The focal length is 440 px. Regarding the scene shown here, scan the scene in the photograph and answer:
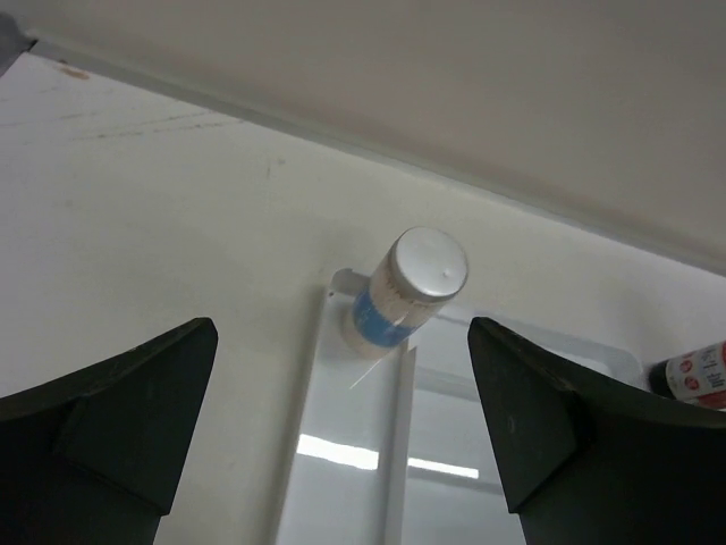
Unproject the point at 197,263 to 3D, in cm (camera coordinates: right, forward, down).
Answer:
(-15.2, 42.9, -1.4)

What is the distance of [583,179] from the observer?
1.852 feet

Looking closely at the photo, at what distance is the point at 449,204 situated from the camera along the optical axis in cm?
56.0

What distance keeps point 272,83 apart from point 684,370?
558mm

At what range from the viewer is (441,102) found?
0.49 metres

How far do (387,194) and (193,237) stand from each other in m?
0.23

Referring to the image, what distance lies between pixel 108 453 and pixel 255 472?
11.88 inches

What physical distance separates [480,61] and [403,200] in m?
0.17

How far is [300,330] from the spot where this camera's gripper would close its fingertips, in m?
0.28

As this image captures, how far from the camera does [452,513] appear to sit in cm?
38.4

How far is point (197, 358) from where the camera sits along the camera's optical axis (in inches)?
5.25

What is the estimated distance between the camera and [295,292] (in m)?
0.44

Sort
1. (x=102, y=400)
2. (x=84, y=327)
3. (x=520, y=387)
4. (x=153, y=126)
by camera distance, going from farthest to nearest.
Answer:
(x=153, y=126)
(x=84, y=327)
(x=520, y=387)
(x=102, y=400)

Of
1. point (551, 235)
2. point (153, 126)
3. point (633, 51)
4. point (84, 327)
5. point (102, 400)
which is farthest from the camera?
point (551, 235)

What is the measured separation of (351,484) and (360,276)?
0.18 metres

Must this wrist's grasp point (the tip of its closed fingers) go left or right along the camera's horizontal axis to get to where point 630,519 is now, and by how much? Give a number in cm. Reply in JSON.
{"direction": "right", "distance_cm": 4.7}

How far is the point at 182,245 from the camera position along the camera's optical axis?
0.43 metres

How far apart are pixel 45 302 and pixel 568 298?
0.56 meters

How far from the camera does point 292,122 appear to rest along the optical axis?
547 mm

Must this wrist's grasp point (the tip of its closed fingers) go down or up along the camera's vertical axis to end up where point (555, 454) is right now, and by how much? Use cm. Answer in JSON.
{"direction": "down", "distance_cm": 1.8}

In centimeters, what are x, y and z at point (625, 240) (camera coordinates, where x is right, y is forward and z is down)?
(38.8, 62.7, -5.5)

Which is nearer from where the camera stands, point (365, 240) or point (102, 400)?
point (102, 400)

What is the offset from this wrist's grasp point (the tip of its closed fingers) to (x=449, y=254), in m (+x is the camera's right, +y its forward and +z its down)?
(0.074, 0.172, -0.034)

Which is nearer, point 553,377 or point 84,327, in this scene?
point 553,377

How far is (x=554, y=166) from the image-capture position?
55.3 centimetres

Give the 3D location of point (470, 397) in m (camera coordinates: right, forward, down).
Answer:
(0.115, 0.438, 0.118)

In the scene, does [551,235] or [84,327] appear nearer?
[84,327]
